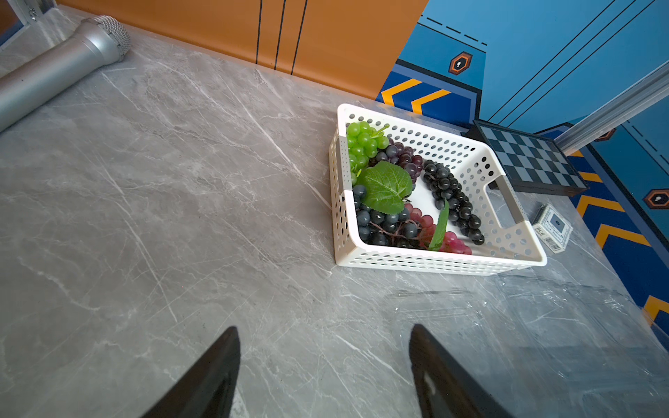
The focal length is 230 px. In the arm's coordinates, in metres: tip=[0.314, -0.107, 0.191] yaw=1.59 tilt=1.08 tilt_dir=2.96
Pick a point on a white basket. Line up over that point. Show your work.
White basket: pixel (512, 248)
Where the gripper would land: (266, 356)
Offset right in the picture ~ 0.341 m
Offset up in the picture ~ 0.130 m
Picture right, in the arm's axes = (cos(yaw), sin(yaw)) = (cos(1.59), sin(1.59)) = (-0.019, 1.000)
Picture up, in the arm's axes = (-sin(yaw), cos(yaw)) = (-1.000, -0.019)
Move = offset right * picture right + offset up * picture up = 0.341 * (-0.019, 1.000) + 0.130 * (-1.000, -0.019) = (-0.136, 0.339) m
Target = tip + move = (0.314, -0.107) + (-0.136, 0.339) = (0.178, 0.232) m
Distance to move = sqrt((-0.136)**2 + 0.339**2) = 0.365 m
Lined up to begin with (within 0.02 m)? 0.365 >= 0.02, so no
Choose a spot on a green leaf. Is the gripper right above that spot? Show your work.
Green leaf: pixel (386, 180)
Where the gripper would land: (266, 356)
Offset right in the picture ~ 0.123 m
Offset up in the picture ~ 0.186 m
Picture right, in the arm's axes = (cos(yaw), sin(yaw)) = (cos(1.59), sin(1.59)) = (-0.019, 1.000)
Picture up, in the arm's axes = (-sin(yaw), cos(yaw)) = (-1.000, -0.019)
Move = offset right * picture right + offset up * picture up = 0.123 * (-0.019, 1.000) + 0.186 * (-1.000, -0.019) = (-0.188, 0.119) m
Target = tip + move = (0.314, -0.107) + (-0.188, 0.119) = (0.126, 0.012) m
Distance to move = sqrt((-0.188)**2 + 0.119**2) = 0.222 m
Lined up (within 0.02 m)? 0.222 >= 0.02, so no
